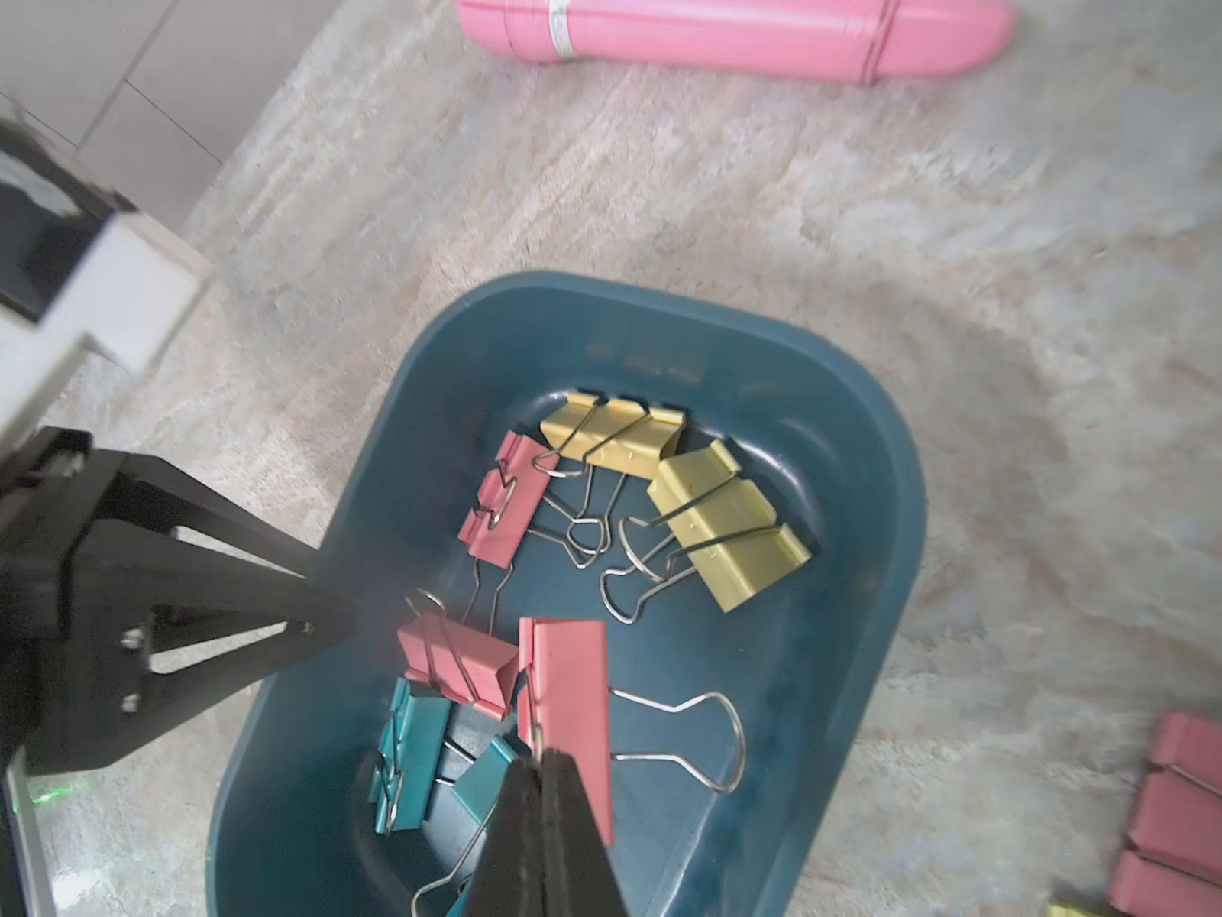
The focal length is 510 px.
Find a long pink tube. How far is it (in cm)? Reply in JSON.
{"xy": [806, 40], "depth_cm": 19.4}
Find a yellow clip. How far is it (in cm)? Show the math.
Location: (613, 434)
Edge pixels: (544, 419), (676, 447)
Apparent span = √((676 - 544)² + (447 - 419)²) = 135 px
Actual span ≈ 5.3 cm
Depth = focal length · actual span / apparent span = 510 · 5.3 / 135 = 20.0 cm
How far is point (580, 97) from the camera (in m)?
0.26
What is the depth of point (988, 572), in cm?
16.0
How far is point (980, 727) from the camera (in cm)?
15.3
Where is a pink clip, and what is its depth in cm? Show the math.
Location: (511, 491)
Edge pixels: (480, 558), (535, 440)
Apparent span = √((535 - 480)² + (558 - 440)²) = 130 px
Actual span ≈ 5.0 cm
Depth = focal length · actual span / apparent span = 510 · 5.0 / 130 = 19.6 cm
